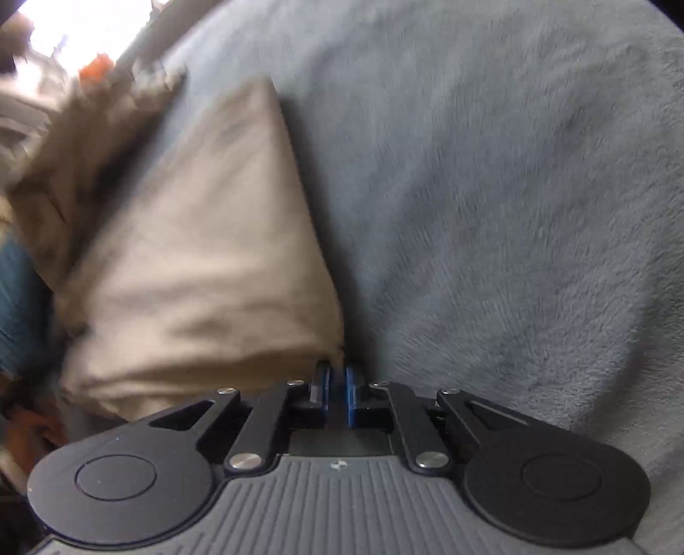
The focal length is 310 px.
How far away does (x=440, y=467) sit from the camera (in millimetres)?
52

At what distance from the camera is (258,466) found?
52mm

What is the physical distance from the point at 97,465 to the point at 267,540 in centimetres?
3.8

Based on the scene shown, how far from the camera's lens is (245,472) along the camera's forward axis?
51 mm

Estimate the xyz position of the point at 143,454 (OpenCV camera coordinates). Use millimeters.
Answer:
(-40, 32, 50)

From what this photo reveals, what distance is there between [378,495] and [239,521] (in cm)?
2.4

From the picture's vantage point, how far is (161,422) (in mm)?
66

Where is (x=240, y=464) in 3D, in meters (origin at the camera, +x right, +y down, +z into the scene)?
(-0.019, 0.032, 0.053)

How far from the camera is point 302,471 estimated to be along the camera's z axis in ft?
0.172

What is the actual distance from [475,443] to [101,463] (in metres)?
0.078

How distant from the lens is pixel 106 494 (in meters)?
0.037

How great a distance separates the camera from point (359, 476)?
51 mm

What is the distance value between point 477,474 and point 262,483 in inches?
1.53

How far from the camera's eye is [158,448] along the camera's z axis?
5.3 cm

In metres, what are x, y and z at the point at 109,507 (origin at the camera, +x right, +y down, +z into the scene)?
(-0.039, 0.036, 0.035)

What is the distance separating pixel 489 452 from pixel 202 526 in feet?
0.178

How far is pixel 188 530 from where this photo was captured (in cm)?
3.6
